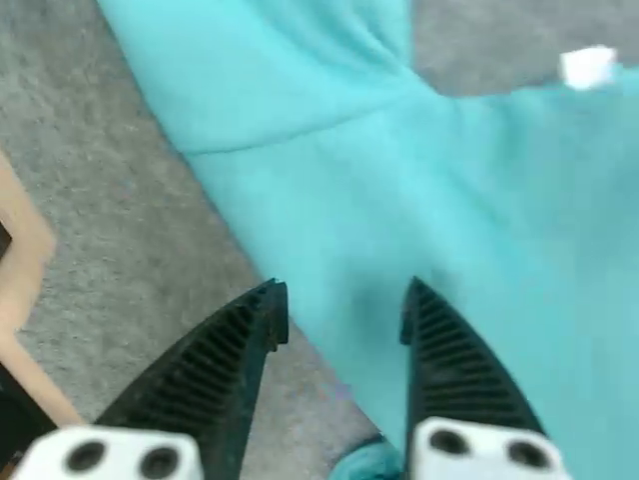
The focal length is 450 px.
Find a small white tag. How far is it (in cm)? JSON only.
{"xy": [589, 65], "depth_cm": 14.5}
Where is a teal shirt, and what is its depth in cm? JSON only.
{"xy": [449, 180], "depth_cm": 16.5}
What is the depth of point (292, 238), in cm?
17.6
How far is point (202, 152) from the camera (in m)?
0.162
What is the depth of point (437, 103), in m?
0.152
